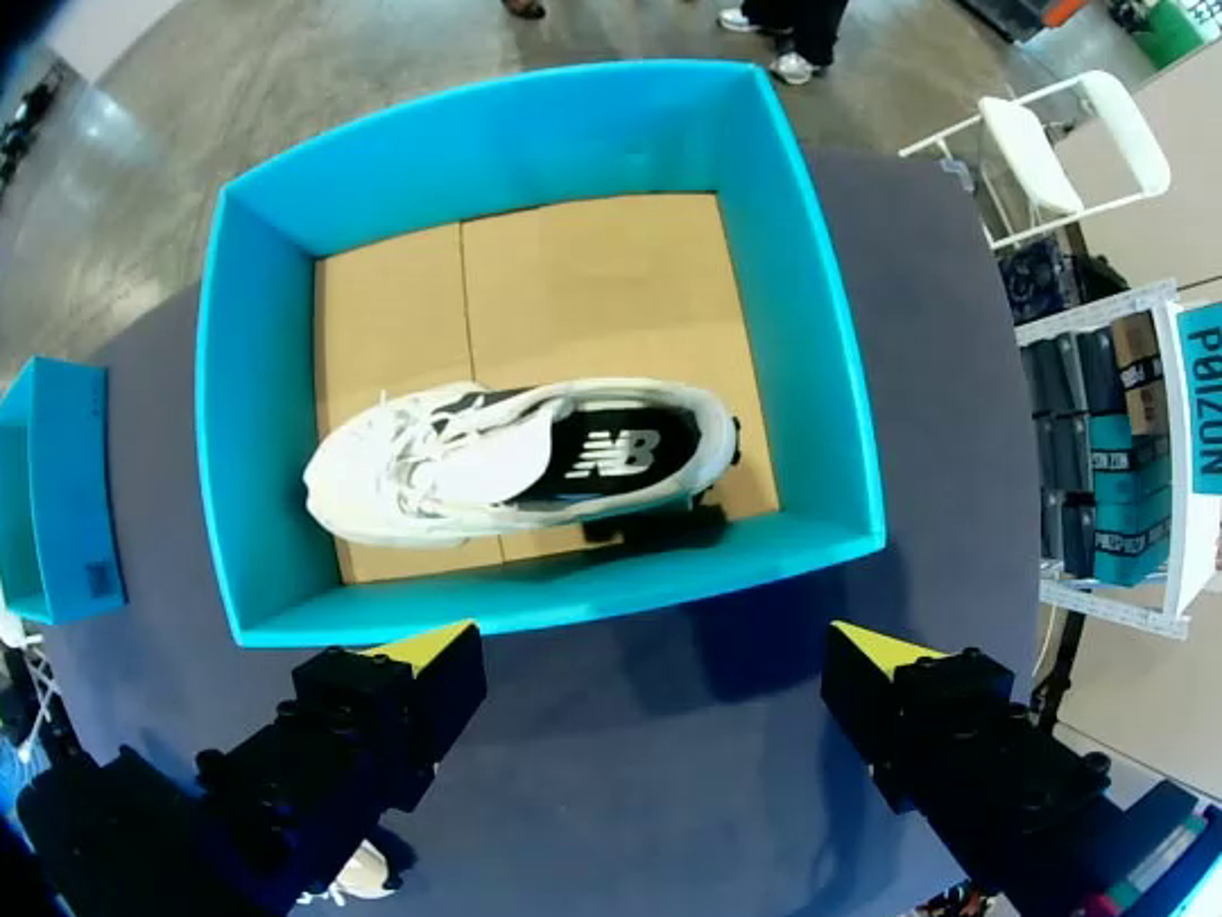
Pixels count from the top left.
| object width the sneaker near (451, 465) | 2.8 inches |
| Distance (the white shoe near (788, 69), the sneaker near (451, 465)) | 65.9 inches |
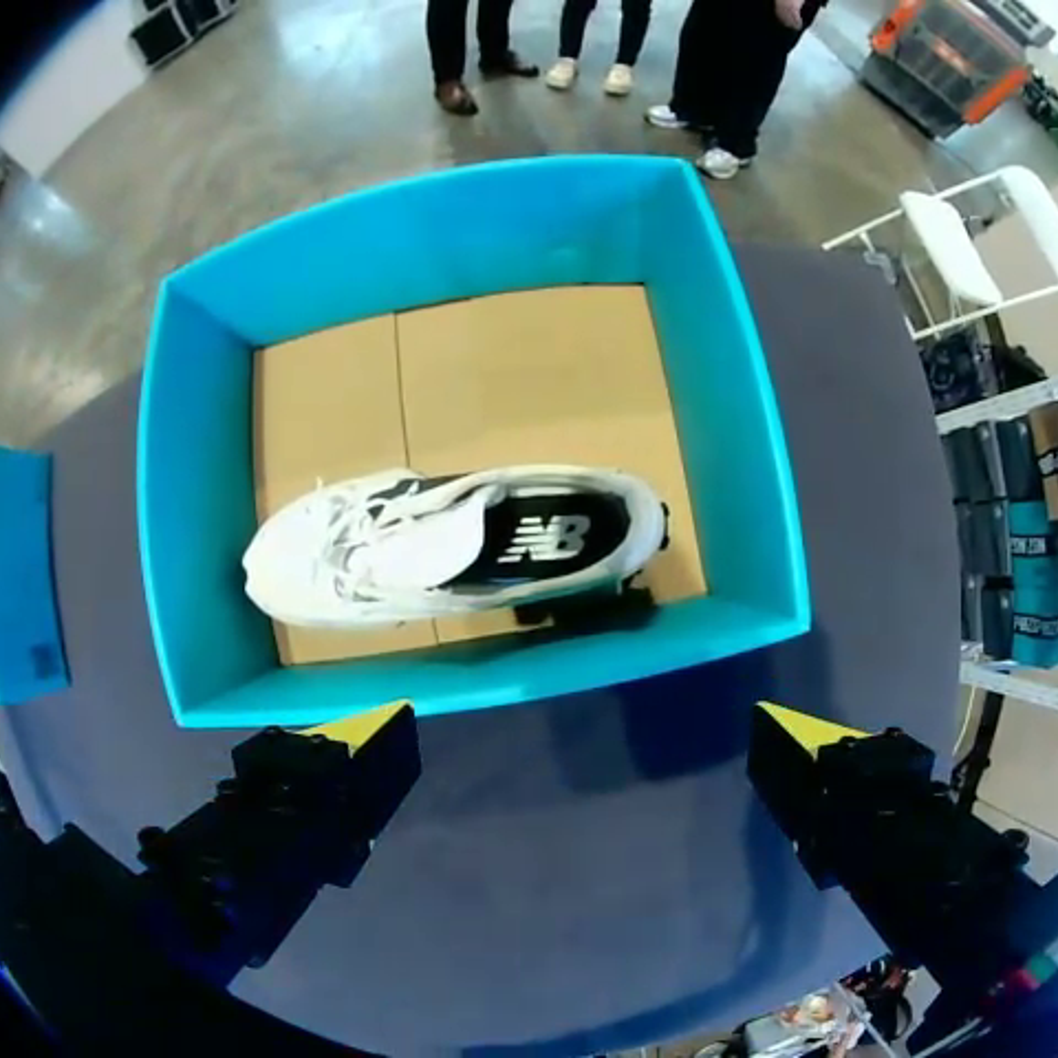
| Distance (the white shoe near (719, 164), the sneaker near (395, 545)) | 65.9 inches |
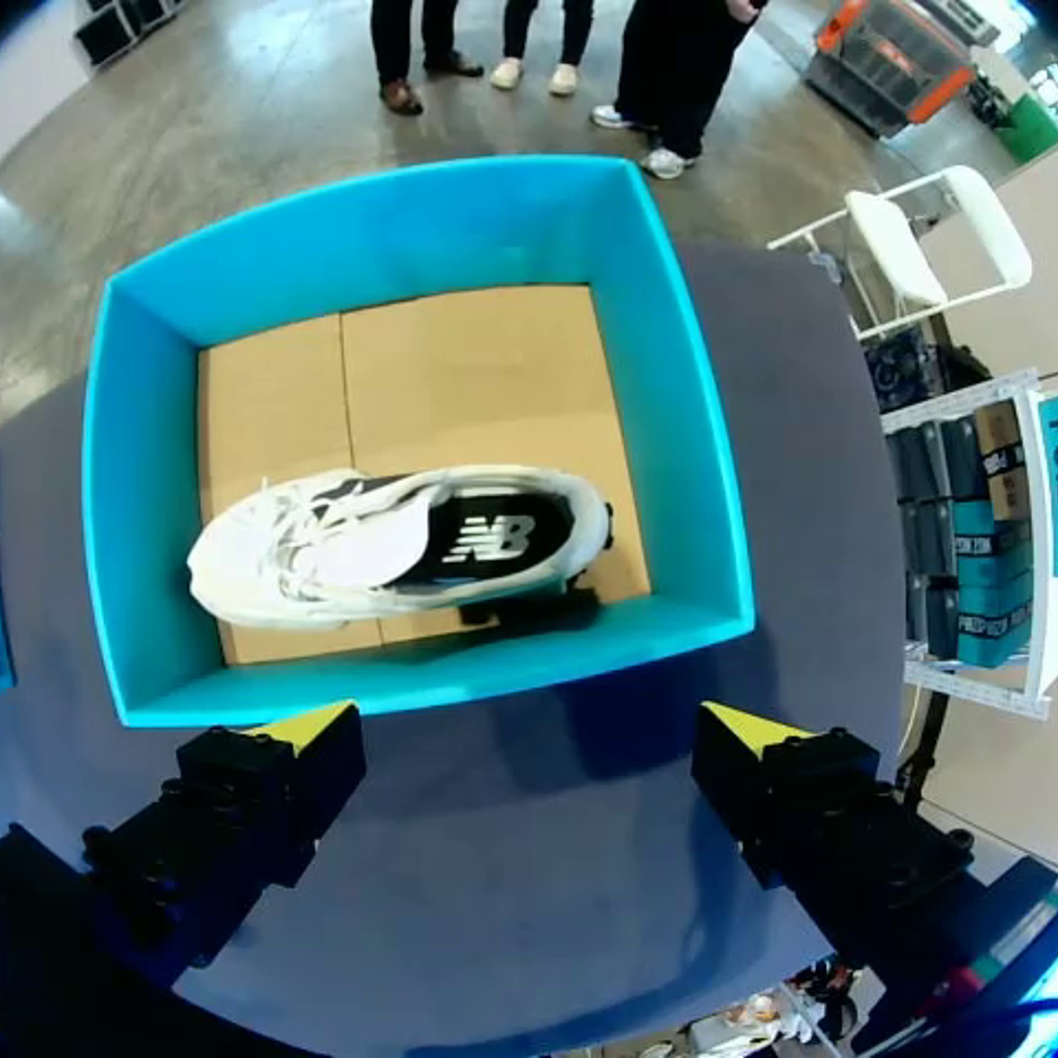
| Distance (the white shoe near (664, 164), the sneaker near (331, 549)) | 66.1 inches |
